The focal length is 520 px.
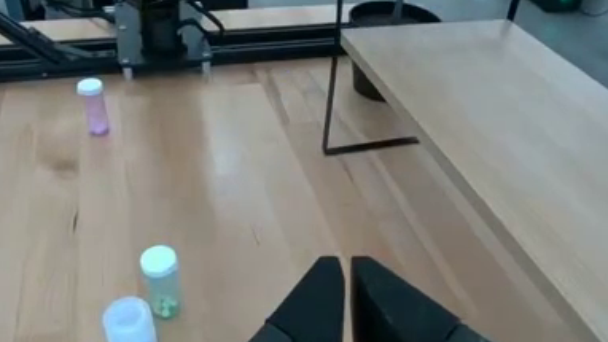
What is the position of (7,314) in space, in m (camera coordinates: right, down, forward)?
(-0.241, 0.116, 0.401)

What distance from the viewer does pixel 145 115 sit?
0.645m

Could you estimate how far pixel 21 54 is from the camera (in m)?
0.716

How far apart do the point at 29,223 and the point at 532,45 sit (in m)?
0.523

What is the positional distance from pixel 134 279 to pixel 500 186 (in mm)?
307

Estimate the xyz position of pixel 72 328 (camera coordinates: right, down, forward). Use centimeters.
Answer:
(-18.5, 12.6, 39.7)

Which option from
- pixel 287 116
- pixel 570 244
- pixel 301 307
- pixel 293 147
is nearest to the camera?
pixel 301 307

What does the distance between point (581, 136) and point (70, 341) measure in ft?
1.392

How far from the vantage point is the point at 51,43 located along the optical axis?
2.318 ft

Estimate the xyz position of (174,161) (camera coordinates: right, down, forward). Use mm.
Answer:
(-146, -10, 575)

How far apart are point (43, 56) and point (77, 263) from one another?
1.267ft

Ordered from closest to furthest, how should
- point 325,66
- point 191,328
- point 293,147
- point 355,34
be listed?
point 191,328 < point 355,34 < point 293,147 < point 325,66

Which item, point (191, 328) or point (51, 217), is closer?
point (191, 328)

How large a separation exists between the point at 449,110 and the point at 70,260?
0.351m

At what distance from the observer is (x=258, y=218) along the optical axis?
1.683 feet

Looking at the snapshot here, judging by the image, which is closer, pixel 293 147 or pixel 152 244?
pixel 152 244

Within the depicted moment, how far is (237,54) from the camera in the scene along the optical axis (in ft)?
2.511

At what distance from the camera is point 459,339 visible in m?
0.071

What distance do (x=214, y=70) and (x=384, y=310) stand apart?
701mm

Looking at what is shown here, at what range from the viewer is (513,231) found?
308 mm

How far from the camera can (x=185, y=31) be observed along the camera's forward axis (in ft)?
2.471

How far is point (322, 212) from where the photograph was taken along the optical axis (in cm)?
52.6
